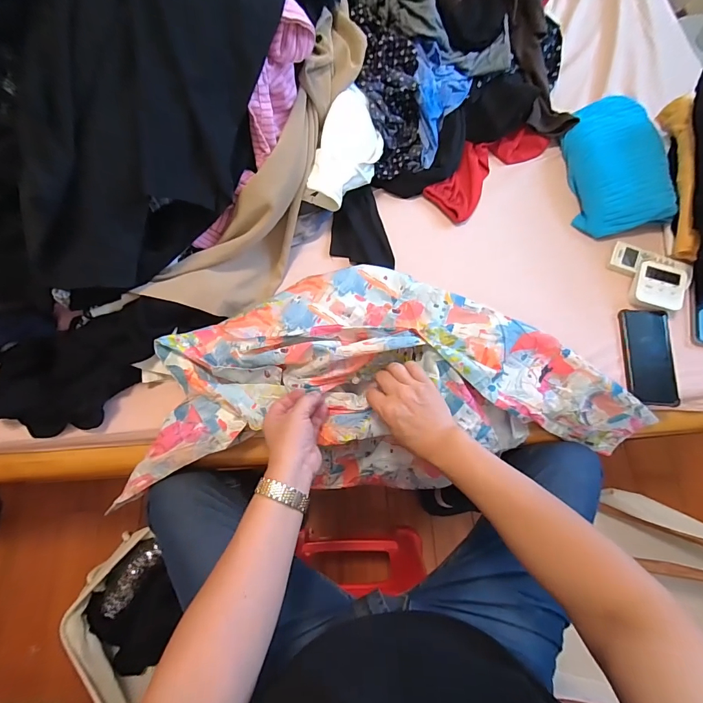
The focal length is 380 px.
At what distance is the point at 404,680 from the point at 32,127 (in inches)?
26.45

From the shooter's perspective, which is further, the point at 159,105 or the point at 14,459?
the point at 14,459

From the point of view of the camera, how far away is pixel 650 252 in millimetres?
694

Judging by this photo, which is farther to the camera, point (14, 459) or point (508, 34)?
point (508, 34)

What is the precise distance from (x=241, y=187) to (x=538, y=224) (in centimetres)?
55.0

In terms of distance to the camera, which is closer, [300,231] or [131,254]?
[131,254]

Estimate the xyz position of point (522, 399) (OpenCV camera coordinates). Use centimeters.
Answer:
(26.2, 7.6, 58.6)

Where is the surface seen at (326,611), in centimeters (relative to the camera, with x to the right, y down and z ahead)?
(-3.5, 36.5, 51.8)

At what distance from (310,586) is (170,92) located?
2.279 ft

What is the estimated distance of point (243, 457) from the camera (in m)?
0.659

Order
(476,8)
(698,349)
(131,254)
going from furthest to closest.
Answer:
1. (476,8)
2. (698,349)
3. (131,254)

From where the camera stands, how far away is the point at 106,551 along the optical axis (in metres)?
1.009

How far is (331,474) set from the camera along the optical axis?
2.148 ft

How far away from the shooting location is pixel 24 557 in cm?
94.9

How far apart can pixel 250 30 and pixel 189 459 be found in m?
0.613

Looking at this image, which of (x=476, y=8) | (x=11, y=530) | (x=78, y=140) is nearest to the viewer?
(x=78, y=140)

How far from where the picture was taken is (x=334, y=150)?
2.124ft

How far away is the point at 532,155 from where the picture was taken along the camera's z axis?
0.776 meters

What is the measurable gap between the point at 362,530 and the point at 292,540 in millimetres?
688

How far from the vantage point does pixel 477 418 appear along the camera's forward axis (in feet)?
1.855

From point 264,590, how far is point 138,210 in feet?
1.669

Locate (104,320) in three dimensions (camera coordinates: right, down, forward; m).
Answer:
(-0.388, -0.047, 0.582)

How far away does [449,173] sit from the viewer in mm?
744
